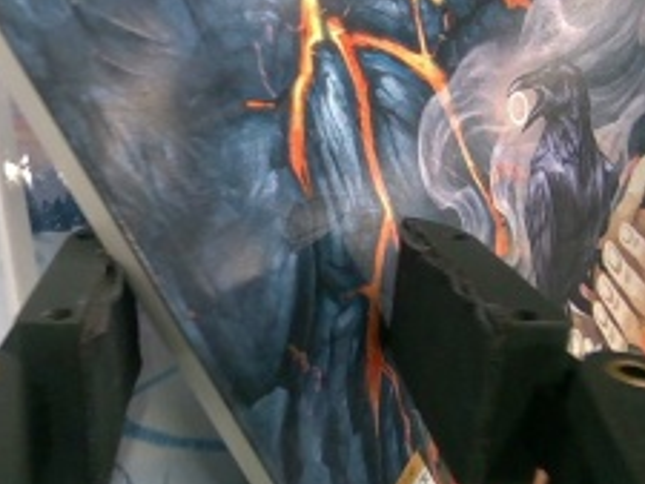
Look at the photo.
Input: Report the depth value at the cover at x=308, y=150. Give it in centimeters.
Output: About 9.0 centimetres.
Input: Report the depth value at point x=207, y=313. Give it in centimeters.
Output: About 7.7 centimetres.
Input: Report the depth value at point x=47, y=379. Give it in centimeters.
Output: About 6.3 centimetres.
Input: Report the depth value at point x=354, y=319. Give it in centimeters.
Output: About 9.2 centimetres.
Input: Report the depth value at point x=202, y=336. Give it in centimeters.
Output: About 7.7 centimetres.
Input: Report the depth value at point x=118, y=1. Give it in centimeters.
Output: About 7.3 centimetres.
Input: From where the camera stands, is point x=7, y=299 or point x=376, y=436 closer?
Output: Point x=376, y=436.
